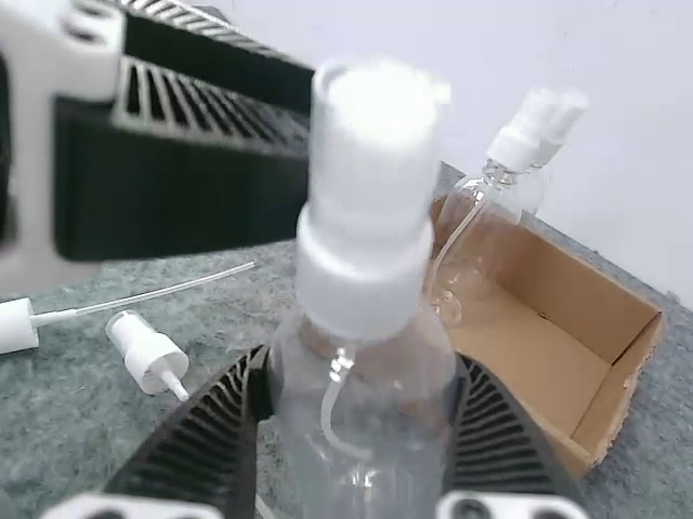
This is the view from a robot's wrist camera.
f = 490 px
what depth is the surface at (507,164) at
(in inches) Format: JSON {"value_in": 10.6}
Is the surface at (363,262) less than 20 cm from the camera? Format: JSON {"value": true}
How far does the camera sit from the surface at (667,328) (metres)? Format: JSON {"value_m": 0.365}
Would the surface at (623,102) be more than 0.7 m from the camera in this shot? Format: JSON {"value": false}
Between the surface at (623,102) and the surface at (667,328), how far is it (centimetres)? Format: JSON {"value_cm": 18.3}
